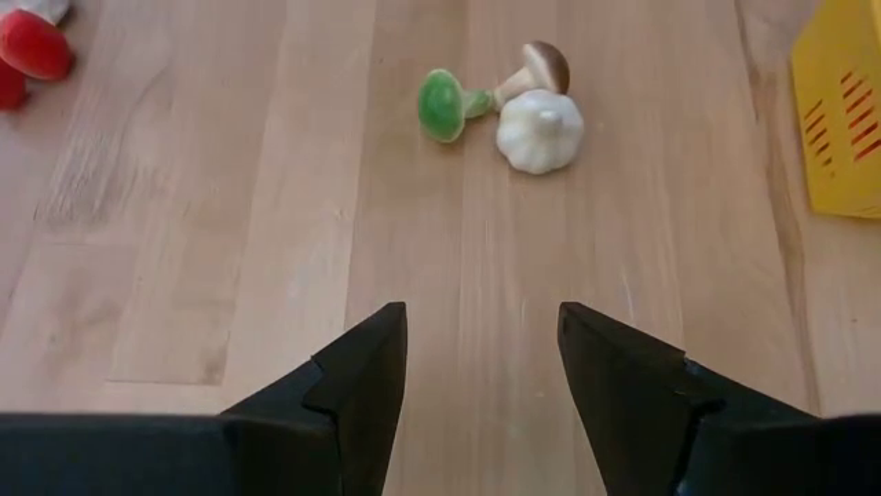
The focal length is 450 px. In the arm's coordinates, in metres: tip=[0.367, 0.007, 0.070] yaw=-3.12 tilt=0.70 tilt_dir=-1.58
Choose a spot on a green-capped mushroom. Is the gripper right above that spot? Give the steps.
Green-capped mushroom: at (441, 105)
Where the gripper would land: (466, 364)
Error right in the image ≈ -0.011 m
Error up in the image ≈ 0.104 m
Image right, in the arm's axes = (cos(yaw), sin(yaw)) = (cos(-3.12), sin(-3.12)) = (-1.000, -0.022)
Image up, in the arm's axes = (-sin(yaw), cos(yaw)) = (0.022, -1.000)
Move = error right × image right + error up × image up = -0.011 × (-1.000, -0.022) + 0.104 × (0.022, -1.000) = (0.013, -0.104) m
New position = tip + move = (0.367, 0.007) + (0.013, -0.104) = (0.380, -0.097) m
Distance to move = √(0.013² + (-0.104)²) = 0.105 m
Lined up (within 0.02 m)? 0.105 ≥ 0.02, so no
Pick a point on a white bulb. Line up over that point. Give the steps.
White bulb: at (540, 131)
Where the gripper would land: (466, 364)
Error right in the image ≈ 0.030 m
Error up in the image ≈ 0.090 m
Image right, in the arm's axes = (cos(yaw), sin(yaw)) = (cos(-3.12), sin(-3.12)) = (-1.000, -0.022)
Image up, in the arm's axes = (-sin(yaw), cos(yaw)) = (0.022, -1.000)
Move = error right × image right + error up × image up = 0.030 × (-1.000, -0.022) + 0.090 × (0.022, -1.000) = (-0.028, -0.091) m
New position = tip + move = (0.367, 0.007) + (-0.028, -0.091) = (0.339, -0.084) m
Distance to move = √((-0.028)² + (-0.091)²) = 0.095 m
Lined up before the move (within 0.02 m)? 0.095 ≥ 0.02, so no
